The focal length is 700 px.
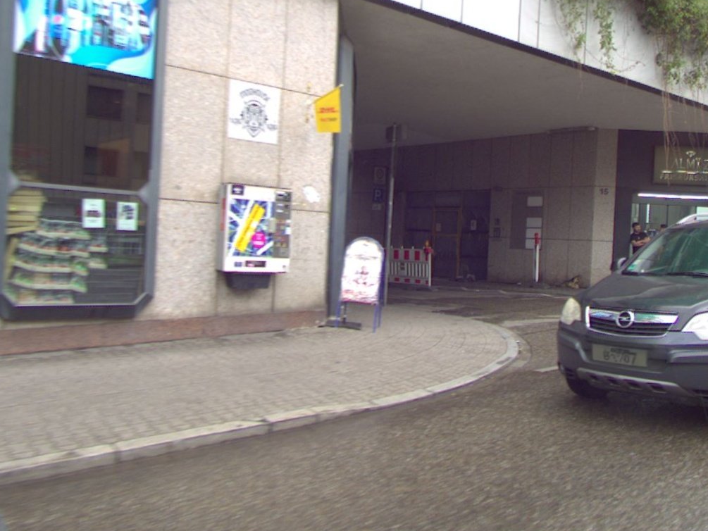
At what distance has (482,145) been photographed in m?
21.8

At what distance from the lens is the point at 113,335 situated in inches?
305

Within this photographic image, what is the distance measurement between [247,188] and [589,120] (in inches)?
511

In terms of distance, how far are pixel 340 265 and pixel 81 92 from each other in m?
4.65

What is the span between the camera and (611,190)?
18994 millimetres

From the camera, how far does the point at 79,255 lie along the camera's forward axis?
7431 mm

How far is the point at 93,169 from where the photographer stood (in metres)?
10.1

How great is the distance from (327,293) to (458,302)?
18.3ft

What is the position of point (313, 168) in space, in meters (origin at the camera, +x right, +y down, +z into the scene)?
(-0.56, -1.25, 9.32)

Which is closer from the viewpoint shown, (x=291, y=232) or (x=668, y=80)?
(x=291, y=232)

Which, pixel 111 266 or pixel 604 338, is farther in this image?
pixel 111 266

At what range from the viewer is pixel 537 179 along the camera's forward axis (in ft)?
67.0

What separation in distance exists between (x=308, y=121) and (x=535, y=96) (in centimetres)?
856

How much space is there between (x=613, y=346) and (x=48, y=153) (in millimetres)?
8118

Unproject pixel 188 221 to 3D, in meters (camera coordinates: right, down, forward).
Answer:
(-1.98, -0.50, 8.26)

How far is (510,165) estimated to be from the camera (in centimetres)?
2108

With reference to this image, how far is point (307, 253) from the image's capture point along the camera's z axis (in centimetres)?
935

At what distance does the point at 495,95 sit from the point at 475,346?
8.64 metres

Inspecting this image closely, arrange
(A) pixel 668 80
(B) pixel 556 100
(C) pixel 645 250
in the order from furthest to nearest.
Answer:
(B) pixel 556 100, (A) pixel 668 80, (C) pixel 645 250

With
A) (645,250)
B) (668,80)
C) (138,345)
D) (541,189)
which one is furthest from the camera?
(541,189)

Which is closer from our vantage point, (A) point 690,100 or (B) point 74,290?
(B) point 74,290

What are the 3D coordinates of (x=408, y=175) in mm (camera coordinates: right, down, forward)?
(1852, -3030, 24198)

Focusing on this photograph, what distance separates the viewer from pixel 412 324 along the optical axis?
1034 cm
